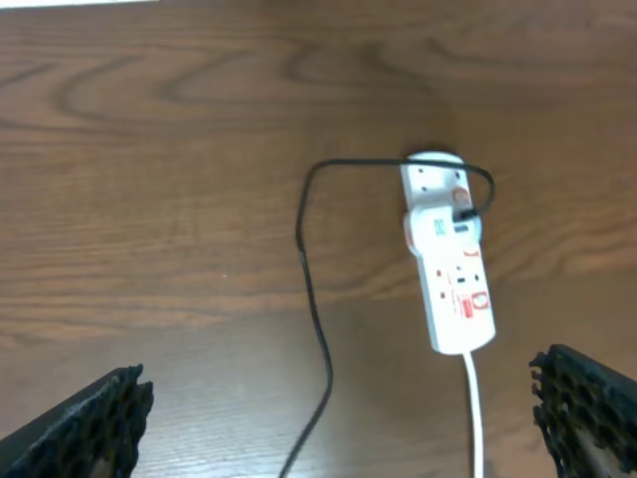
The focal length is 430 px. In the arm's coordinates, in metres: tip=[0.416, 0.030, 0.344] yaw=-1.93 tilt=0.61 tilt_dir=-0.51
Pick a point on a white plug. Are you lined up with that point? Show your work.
White plug: pixel (442, 237)
Where the gripper would land if it went straight down: (290, 329)
Error right in the image ≈ 0.141 m
Error up in the image ≈ 0.088 m
Image right, in the arm's axes = (cos(yaw), sin(yaw)) = (cos(-1.93), sin(-1.93)) = (-0.352, -0.936)
Image up, in the arm's axes = (-sin(yaw), cos(yaw)) = (0.936, -0.352)
Move = error right × image right + error up × image up = 0.141 × (-0.352, -0.936) + 0.088 × (0.936, -0.352) = (0.033, -0.163) m
Goal = tip + move = (0.416, 0.030) + (0.033, -0.163) = (0.449, -0.133) m
Length of the move = √(0.033² + (-0.163)²) = 0.166 m
Lined up (within 0.02 m)? 0.166 ≥ 0.02, so no
